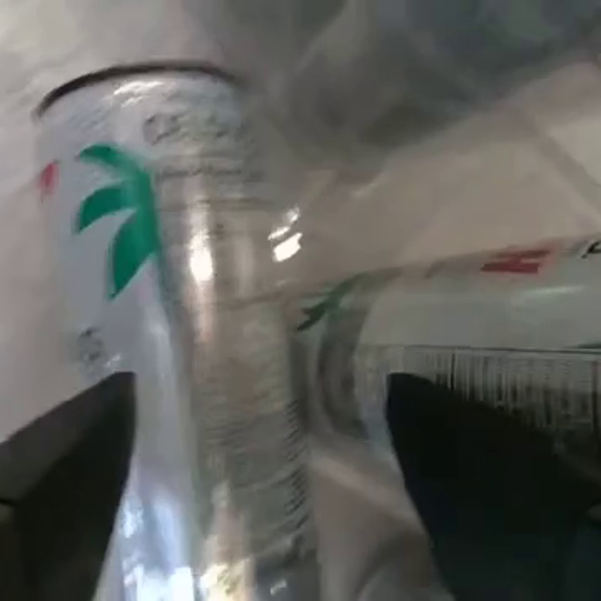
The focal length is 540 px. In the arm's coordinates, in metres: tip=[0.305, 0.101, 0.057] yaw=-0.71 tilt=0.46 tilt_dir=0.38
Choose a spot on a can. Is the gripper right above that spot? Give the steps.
Can: pixel (162, 211)
Going straight down, the gripper lands at: (267, 398)
Error right in the picture: about -0.023 m
Error up in the picture: about 0.037 m
Picture right, in the arm's axes = (cos(yaw), sin(yaw)) = (cos(-0.71), sin(-0.71)) = (0.758, -0.652)
Picture up, in the arm's axes = (-sin(yaw), cos(yaw)) = (0.652, 0.758)
Move = error right * picture right + error up * picture up = -0.023 * (0.758, -0.652) + 0.037 * (0.652, 0.758) = (0.007, 0.043) m
New position = tip + move = (0.305, 0.101) + (0.007, 0.043) = (0.312, 0.144) m
Length of the move = sqrt(0.007^2 + 0.043^2) = 0.044 m
Lined up (within 0.02 m)? 0.044 >= 0.02, so no
